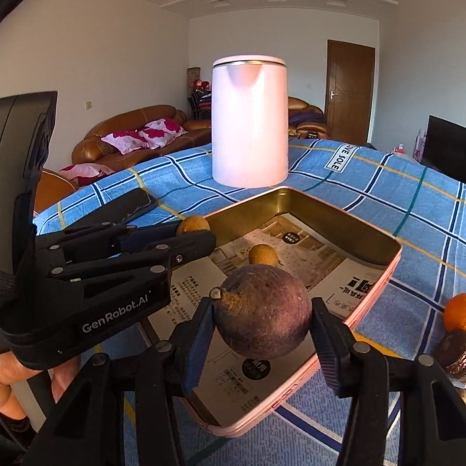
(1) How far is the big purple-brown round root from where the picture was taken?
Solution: 9.2 centimeters
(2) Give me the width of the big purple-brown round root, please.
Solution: 4.5 centimeters
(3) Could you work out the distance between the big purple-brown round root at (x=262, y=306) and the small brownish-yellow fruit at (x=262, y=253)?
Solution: 10.3 centimeters
